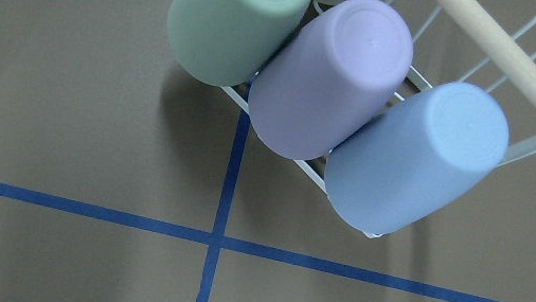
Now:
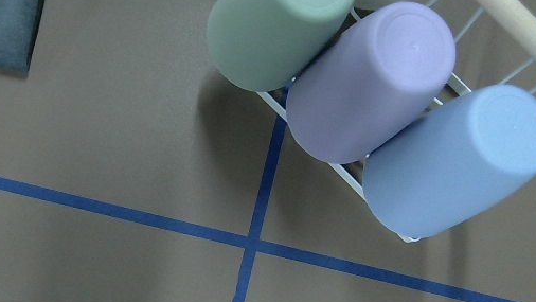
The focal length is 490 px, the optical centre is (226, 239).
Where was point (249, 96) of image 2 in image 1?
[212, 91]
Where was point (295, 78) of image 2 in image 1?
[257, 73]
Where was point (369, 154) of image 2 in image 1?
[331, 149]
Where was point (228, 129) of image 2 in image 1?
[192, 124]
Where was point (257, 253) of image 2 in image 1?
[222, 250]
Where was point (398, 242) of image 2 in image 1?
[361, 238]
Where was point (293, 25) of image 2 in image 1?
[253, 19]
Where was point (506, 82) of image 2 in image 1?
[464, 80]
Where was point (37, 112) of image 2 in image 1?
out of view
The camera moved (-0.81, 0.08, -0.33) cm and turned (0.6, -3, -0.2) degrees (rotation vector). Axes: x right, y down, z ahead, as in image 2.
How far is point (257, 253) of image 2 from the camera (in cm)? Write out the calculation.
Same point in image 1: (222, 250)
Lens distortion: small
Corrected for the turn = (222, 250) rotated by (-0.6, 3, 0.2) degrees = (248, 255)
Disparity in x = 248 - 257 = -9 px, too small to triangulate
Depth by eye ≈ 40.7 cm
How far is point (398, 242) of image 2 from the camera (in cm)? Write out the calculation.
Same point in image 1: (361, 238)
Lens distortion: small
Corrected for the turn = (361, 238) rotated by (-0.6, 3, 0.2) degrees = (389, 244)
Disparity in x = 389 - 398 = -9 px, too small to triangulate
Depth by eye ≈ 41.4 cm
